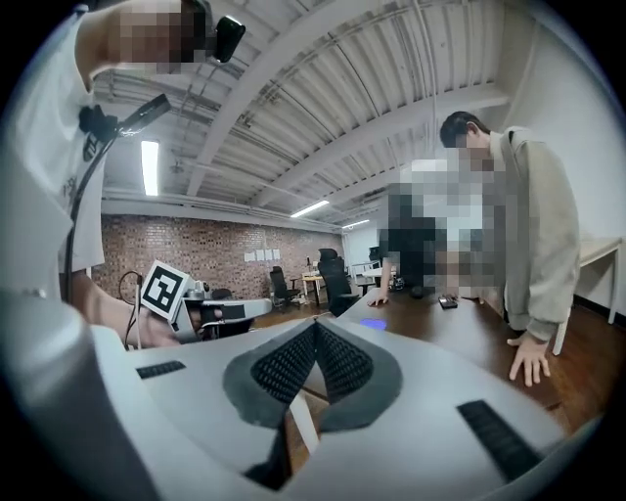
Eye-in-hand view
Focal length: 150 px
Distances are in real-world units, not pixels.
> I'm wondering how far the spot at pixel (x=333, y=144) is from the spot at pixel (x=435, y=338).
8.5 feet
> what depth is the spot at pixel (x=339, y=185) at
12.1 feet
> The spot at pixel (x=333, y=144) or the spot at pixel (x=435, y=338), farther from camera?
the spot at pixel (x=333, y=144)
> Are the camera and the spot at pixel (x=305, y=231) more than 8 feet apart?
yep
